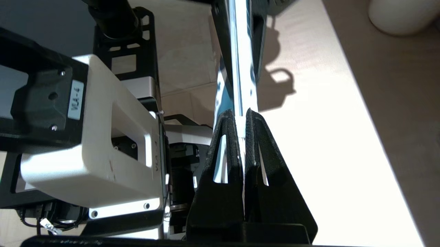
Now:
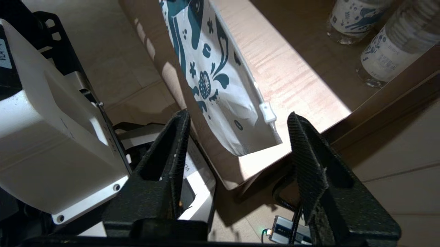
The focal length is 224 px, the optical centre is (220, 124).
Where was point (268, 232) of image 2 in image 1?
out of view
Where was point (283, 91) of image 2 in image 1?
[346, 195]
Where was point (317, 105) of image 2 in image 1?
[384, 231]
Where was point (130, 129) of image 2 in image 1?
[185, 123]
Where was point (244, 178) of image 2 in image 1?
out of view
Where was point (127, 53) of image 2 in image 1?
[208, 43]
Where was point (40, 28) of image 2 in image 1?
[135, 25]
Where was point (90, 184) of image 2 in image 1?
[124, 200]
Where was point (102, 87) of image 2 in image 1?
[176, 70]
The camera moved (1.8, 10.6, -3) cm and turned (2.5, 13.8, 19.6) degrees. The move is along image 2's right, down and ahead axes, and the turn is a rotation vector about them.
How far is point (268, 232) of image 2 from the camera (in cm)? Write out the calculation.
Match in image 1: out of view, so can't triangulate
Depth ~ 99.9 cm
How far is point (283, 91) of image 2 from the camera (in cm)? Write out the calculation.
Match in image 1: (346, 195)
Lens distortion: small
Without the rotation = (346, 195) rotated by (-2.5, -13.8, -19.6) degrees = (300, 164)
Disparity in y = 164 - 91 = 73 px
Pixels from centre = 164 - 124 = 40 px
Depth = (focal length * move down - pixels from centre * move ahead) / disparity = (224 * 10.6 - 40 * (-3)) / 73 = (2374.4 - (-120)) / 73 = 2494.4 / 73 = 34.2 cm
